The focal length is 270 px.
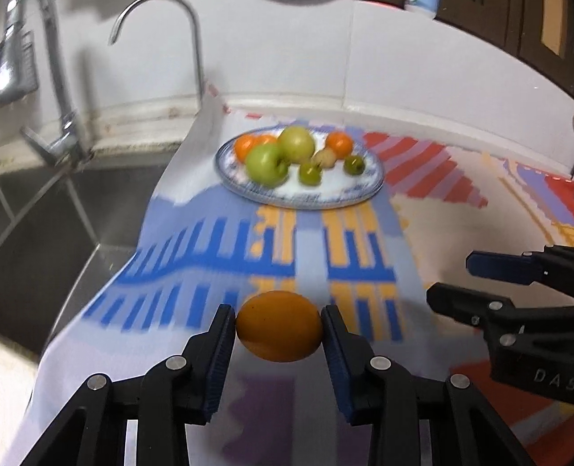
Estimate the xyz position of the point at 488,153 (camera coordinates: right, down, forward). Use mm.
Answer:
(430, -173, 452)

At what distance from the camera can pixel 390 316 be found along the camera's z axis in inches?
7.59

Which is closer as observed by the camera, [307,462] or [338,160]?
[307,462]

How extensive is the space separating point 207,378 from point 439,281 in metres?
0.221

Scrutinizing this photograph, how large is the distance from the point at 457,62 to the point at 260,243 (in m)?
0.478

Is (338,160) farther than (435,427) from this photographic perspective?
Yes

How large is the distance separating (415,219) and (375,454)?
0.278 metres

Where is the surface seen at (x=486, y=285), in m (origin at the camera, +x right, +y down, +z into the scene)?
(0.200, 0.050, 0.217)

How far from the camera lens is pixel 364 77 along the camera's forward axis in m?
0.404

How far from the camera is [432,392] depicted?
6.4cm

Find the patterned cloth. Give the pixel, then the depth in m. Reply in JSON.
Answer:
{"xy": [201, 251], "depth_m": 0.227}

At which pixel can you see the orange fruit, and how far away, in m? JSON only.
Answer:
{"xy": [278, 325], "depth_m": 0.107}

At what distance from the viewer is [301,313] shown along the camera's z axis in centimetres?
11.0

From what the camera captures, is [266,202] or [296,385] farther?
[266,202]

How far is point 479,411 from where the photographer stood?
0.157 ft

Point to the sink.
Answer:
(35, 225)

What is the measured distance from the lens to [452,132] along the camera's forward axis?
1.439ft

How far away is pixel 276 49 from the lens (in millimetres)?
378

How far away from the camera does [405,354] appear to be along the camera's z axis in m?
0.169

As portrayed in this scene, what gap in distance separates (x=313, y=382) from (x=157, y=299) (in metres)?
0.139
